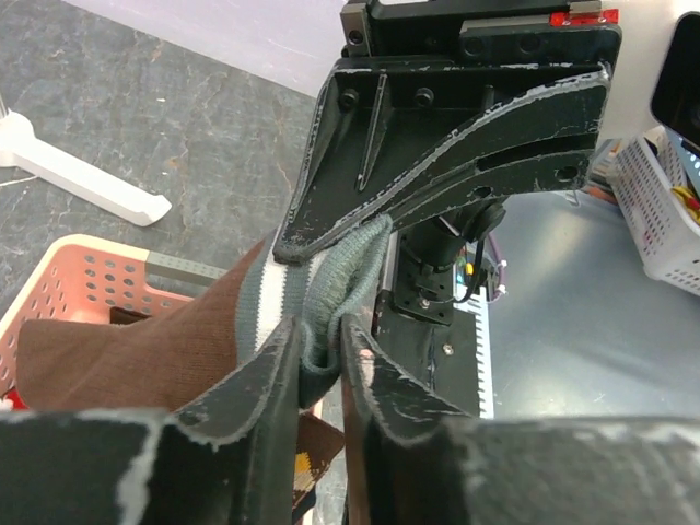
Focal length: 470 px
camera range to the spot at pixel <604, 41>: 153mm.
depth order the spot at pixel <166, 27> vs the spot at pixel <279, 246> - farther: The spot at pixel <166, 27>.
the spot at pixel <615, 392> depth value: 544mm.
sensor-to-spot at pixel <622, 447> distance: 33mm.
the spot at pixel <615, 392> ↔ the spot at pixel <279, 246> distance: 520mm.
